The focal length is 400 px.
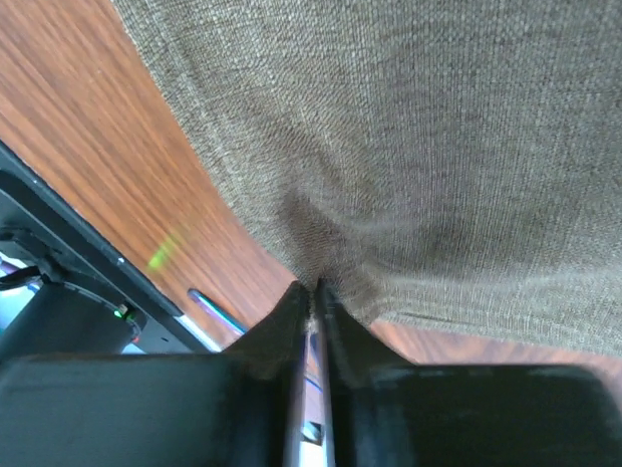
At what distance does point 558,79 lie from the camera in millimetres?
83

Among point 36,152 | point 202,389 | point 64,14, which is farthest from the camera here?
point 36,152

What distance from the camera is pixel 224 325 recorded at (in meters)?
0.259

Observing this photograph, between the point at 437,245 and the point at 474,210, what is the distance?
2.0 cm

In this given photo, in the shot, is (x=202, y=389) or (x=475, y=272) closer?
(x=202, y=389)

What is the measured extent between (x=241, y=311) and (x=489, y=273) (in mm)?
146

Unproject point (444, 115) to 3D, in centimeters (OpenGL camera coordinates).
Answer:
(3.3, 2.9, -9.8)

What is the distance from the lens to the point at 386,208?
0.127 metres

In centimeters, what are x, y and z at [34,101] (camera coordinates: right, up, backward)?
(-10.0, 4.8, -14.3)

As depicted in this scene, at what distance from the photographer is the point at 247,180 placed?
13.2 cm

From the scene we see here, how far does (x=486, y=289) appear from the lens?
0.141 meters

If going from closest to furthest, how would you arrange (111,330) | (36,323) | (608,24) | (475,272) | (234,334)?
(608,24) → (475,272) → (36,323) → (111,330) → (234,334)

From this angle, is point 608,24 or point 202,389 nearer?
point 202,389

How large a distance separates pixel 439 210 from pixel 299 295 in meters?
0.051

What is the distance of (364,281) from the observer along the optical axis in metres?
0.156

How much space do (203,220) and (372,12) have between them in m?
0.111

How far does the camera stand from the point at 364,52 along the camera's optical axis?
0.091 m

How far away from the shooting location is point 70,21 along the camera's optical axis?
0.362ft

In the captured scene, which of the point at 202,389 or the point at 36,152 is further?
the point at 36,152

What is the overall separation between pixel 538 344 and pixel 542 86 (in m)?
0.108

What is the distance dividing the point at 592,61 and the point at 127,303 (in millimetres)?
254

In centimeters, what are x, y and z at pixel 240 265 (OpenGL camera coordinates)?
(-3.4, -1.5, -18.9)

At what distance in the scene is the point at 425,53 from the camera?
8.7 cm
